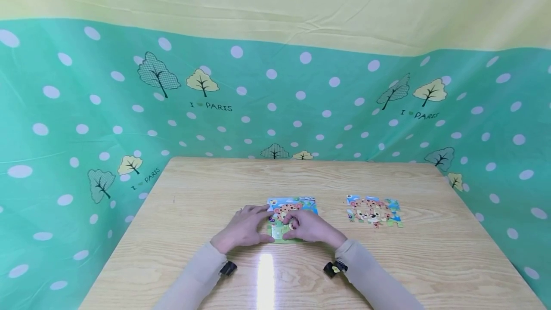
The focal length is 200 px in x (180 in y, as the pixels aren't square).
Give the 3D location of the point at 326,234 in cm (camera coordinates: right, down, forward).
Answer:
(10.8, 19.6, 44.7)

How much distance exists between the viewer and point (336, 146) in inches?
27.34

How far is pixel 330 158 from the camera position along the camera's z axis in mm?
747

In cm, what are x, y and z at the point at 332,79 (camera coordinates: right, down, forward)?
(13.4, -20.6, 49.4)

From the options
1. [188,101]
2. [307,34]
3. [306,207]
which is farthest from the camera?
[306,207]

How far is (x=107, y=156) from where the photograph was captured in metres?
0.556

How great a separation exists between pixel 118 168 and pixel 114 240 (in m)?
0.238

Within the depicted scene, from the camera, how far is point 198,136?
2.175 feet

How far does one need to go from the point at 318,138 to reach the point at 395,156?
31.5 cm

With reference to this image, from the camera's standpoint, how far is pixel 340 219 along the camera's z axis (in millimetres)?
579

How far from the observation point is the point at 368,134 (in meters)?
0.677

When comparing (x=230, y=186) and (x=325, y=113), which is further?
(x=230, y=186)

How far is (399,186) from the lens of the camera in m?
0.666

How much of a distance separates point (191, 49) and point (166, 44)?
0.053 meters

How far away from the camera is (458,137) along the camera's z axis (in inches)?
25.54

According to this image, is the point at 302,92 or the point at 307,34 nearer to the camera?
the point at 307,34

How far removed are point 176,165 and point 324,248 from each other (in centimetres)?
58.1

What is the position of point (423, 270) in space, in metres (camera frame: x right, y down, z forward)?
(0.347, 0.306, 0.482)

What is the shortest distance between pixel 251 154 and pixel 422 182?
60.2 cm

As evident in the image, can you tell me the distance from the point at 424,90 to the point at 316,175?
41.4 centimetres

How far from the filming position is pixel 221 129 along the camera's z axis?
63.8 cm

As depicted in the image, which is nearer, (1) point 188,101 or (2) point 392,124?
(1) point 188,101

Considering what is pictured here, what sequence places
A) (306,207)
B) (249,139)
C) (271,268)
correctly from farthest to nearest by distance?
(249,139) → (306,207) → (271,268)
